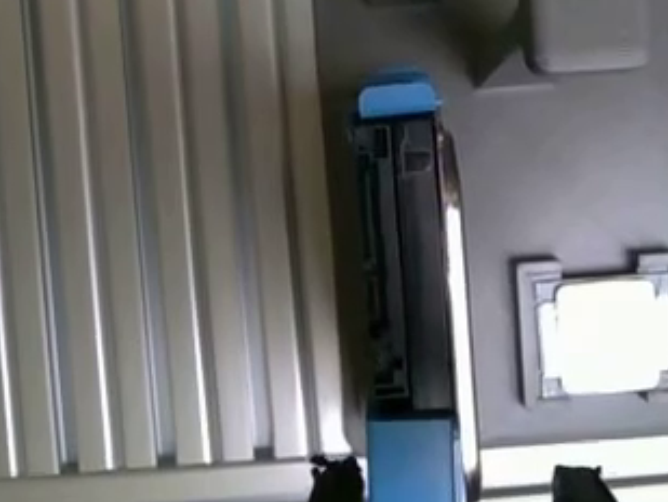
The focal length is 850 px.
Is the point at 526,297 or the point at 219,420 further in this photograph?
the point at 219,420

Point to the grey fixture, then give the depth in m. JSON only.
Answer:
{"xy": [565, 185], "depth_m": 0.326}

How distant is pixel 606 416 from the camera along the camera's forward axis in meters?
0.335

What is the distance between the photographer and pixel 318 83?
1.102 feet

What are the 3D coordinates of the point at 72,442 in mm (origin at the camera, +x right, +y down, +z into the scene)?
(-107, 78, 364)

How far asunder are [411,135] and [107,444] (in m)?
0.230

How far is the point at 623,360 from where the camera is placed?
32.1 centimetres

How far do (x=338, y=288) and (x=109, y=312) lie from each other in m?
0.094

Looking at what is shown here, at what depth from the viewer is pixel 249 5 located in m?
0.334

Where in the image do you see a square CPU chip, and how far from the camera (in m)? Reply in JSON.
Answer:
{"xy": [608, 332], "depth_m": 0.320}

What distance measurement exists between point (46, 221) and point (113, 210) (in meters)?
0.029

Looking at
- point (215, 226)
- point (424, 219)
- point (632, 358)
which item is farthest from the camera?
point (215, 226)

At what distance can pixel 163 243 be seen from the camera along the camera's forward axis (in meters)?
0.348

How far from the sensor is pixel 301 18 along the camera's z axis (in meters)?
0.334

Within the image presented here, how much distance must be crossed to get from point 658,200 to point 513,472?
0.406 feet

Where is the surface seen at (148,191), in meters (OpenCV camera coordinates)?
(-0.075, -0.025, 0.349)

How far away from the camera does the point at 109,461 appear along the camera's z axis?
360 mm

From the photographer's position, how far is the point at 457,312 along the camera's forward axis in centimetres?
19.0

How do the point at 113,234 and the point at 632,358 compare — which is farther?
the point at 113,234
